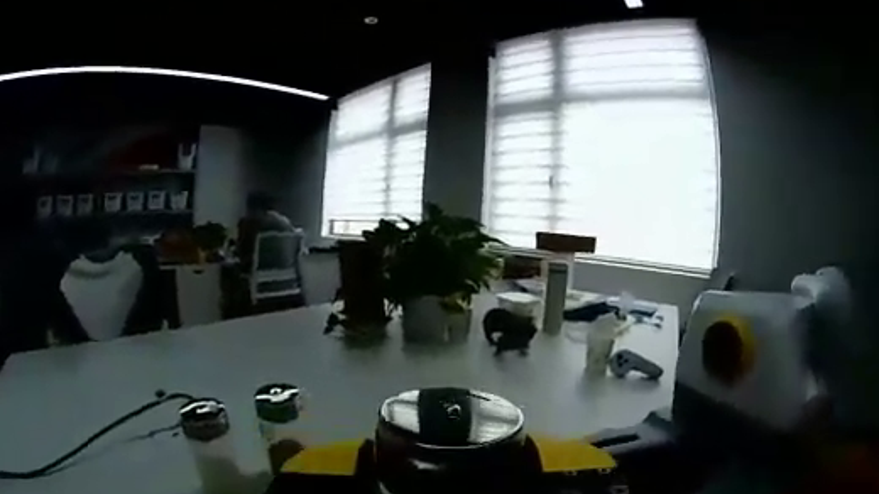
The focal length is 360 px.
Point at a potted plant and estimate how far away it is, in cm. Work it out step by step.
Location: (436, 256)
Edges: (423, 218), (464, 338)
Size in pixels = √((464 - 423)² + (338 - 218)²) = 127 px
Real size ≈ 34.0 cm
Distance from the camera = focal length × real size / size in pixels = 360 × 34.0 / 127 = 96.4 cm
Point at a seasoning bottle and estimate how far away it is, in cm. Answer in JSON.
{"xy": [205, 420], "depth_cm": 26.8}
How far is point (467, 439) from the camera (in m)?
0.089
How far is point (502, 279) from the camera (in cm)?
195.8
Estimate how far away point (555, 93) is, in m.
2.256
